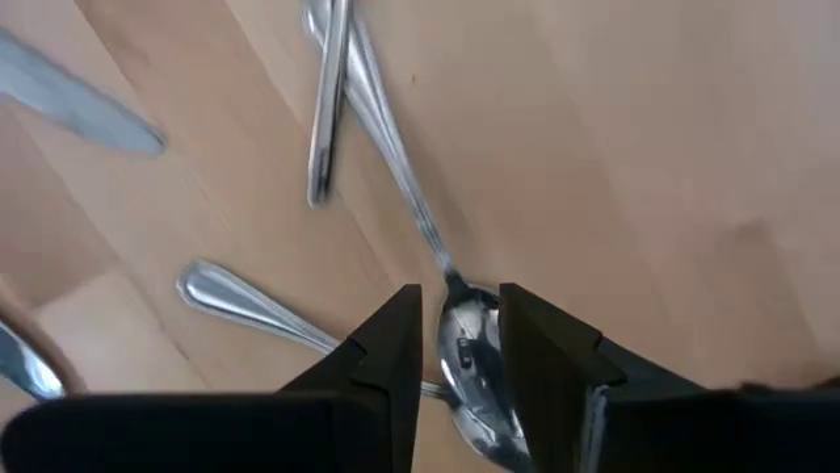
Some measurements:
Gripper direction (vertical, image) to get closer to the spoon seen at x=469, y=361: down.
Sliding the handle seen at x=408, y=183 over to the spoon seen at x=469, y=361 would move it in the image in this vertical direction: down.
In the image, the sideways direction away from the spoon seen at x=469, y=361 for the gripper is left.
